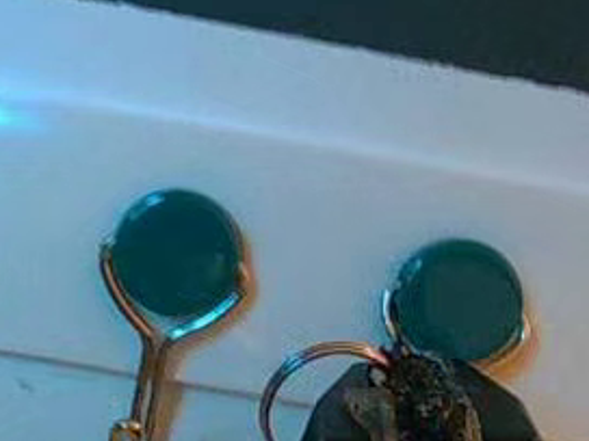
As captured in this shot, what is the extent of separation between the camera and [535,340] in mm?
127

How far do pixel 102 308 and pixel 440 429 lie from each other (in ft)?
0.200

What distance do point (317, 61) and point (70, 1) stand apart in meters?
0.037

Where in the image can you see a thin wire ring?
(310, 385)

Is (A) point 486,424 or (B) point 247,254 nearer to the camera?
(A) point 486,424

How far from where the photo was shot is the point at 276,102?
0.427ft

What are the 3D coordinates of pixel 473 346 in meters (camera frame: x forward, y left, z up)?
(0.125, -0.026, -0.018)

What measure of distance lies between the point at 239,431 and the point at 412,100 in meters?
0.055

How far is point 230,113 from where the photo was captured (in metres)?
0.130

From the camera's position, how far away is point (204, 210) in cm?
12.6

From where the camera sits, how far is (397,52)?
0.130 m

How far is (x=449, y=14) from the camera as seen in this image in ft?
0.428

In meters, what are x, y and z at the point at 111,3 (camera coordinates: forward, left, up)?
(0.132, 0.027, 0.032)

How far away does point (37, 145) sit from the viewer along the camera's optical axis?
0.130 m

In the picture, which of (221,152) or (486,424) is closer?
(486,424)

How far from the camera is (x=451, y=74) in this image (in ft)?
0.426

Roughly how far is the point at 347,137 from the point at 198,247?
2.7 cm
